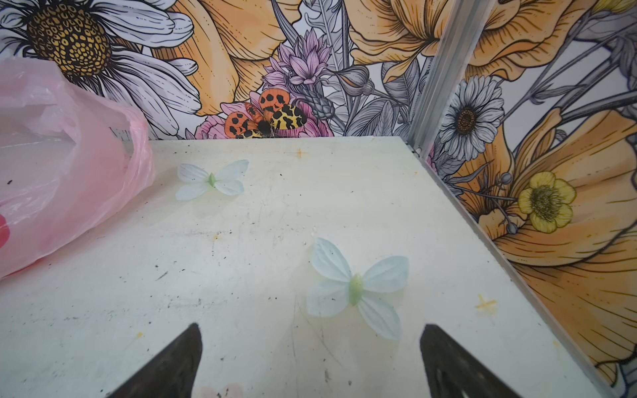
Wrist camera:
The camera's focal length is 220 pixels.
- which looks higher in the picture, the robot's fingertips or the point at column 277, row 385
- The robot's fingertips are higher in the picture.
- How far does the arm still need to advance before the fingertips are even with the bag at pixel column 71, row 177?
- Estimated 13.3 cm.
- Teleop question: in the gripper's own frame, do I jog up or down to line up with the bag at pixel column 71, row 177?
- Go up.
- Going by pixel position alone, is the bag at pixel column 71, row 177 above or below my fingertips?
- The bag at pixel column 71, row 177 appears above the fingertips in the image.
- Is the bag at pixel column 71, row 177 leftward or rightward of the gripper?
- Should be left.
